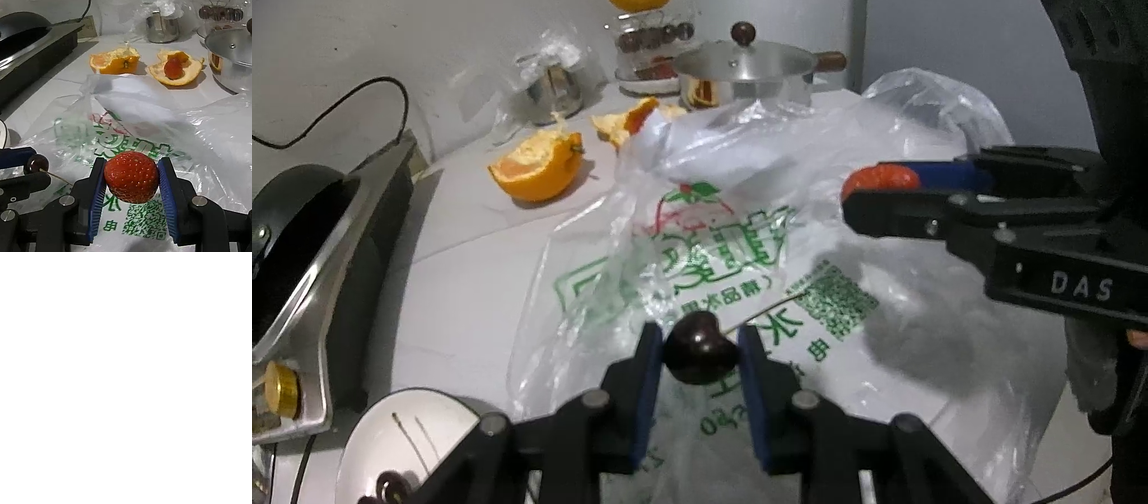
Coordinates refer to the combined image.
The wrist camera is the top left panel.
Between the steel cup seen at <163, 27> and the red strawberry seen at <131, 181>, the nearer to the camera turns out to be the red strawberry.
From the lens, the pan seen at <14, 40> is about 46.4 cm away.
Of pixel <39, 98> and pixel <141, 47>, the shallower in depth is pixel <39, 98>.
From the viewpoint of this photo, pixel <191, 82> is 32.5 cm away.
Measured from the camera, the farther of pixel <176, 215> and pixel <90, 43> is pixel <90, 43>.
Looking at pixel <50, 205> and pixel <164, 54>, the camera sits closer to pixel <50, 205>.
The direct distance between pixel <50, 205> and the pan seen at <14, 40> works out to 54.9 cm.
